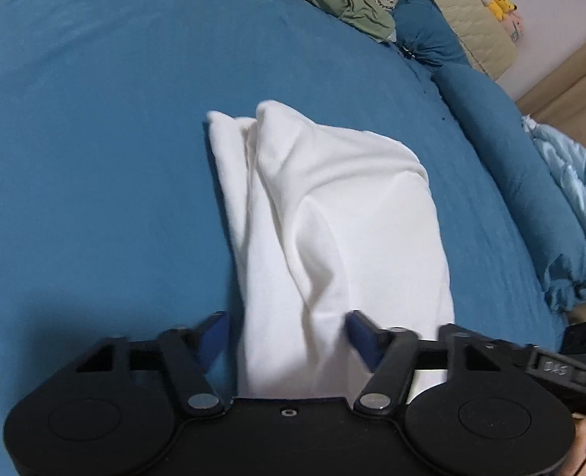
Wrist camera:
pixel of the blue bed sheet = 96,156
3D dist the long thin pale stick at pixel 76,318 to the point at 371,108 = long thin pale stick not visible
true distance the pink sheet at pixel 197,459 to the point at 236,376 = not found
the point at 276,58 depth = 326 millimetres
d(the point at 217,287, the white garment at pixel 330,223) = 76 millimetres
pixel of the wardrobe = wardrobe not found
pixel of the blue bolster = 488,120
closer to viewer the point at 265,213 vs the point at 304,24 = the point at 265,213
